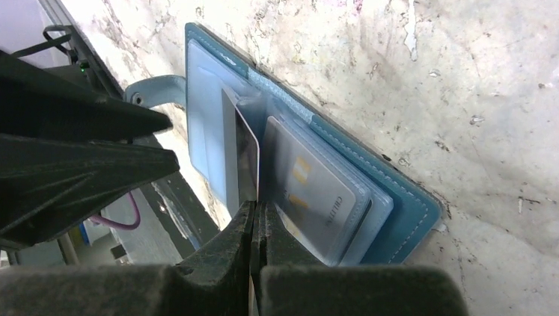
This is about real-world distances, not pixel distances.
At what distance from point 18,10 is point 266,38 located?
24.13 inches

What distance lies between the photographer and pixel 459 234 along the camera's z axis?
0.337ft

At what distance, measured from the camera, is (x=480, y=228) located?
0.319ft

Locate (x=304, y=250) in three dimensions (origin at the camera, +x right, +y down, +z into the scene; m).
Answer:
(0.007, 0.025, 0.088)

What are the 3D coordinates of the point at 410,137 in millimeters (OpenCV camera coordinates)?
(42, -6, 105)

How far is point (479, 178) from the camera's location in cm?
9.3

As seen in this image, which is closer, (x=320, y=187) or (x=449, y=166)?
(x=449, y=166)

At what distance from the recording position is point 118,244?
2.430 feet

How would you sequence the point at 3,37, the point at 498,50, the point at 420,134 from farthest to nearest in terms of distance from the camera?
the point at 3,37 > the point at 420,134 > the point at 498,50

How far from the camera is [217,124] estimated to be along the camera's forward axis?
17.8 cm

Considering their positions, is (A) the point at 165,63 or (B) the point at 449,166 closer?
(B) the point at 449,166

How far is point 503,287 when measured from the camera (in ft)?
0.319

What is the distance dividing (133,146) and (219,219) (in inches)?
4.58

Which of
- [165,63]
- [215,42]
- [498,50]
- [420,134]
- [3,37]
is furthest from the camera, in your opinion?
[3,37]

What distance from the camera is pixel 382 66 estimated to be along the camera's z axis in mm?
105

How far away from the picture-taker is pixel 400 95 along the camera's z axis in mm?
103

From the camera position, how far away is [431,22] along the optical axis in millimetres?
90

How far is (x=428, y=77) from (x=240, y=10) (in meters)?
0.094

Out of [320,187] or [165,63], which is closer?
[320,187]

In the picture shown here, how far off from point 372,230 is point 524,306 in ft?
0.156

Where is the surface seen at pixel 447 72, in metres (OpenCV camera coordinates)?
(0.046, -0.024, 0.091)

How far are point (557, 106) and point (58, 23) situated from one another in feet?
1.958

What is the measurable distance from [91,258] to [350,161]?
237.0cm
